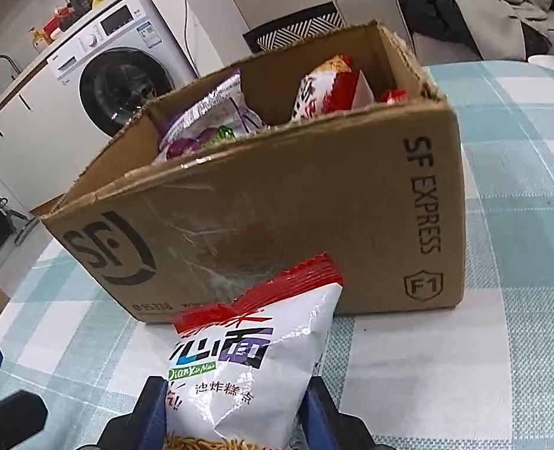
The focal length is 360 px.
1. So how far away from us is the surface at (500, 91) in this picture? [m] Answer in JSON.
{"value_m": 0.322}
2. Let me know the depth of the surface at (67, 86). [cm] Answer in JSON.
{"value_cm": 155.0}
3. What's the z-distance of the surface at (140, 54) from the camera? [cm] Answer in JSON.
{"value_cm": 142.9}
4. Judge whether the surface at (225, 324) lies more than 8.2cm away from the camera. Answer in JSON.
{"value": true}
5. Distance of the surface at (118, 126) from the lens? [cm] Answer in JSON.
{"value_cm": 166.3}
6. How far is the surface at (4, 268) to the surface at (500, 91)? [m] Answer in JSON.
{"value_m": 2.749}
